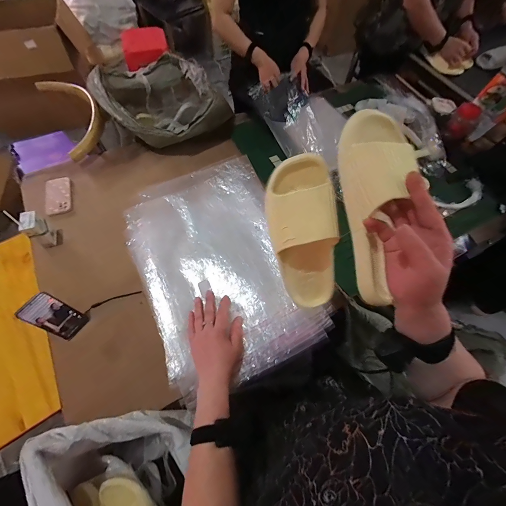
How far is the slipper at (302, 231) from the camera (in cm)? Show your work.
Edges: (290, 157), (318, 306)
True size across the line of sight ≈ 23.7 cm
Size in the image = √((318 - 290)² + (306 - 157)²) = 152 px
Focal length ≈ 260 px
Distance from the camera = focal length · true size / size in the image = 260 · 23.7 / 152 = 40.5 cm
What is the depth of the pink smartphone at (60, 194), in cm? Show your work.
Edges: (59, 177), (59, 214)
True size across the line of sight ≈ 13.0 cm
Size in the image = 214 - 177 = 37 px
Distance from the camera = focal length · true size / size in the image = 260 · 13.0 / 37 = 91.4 cm
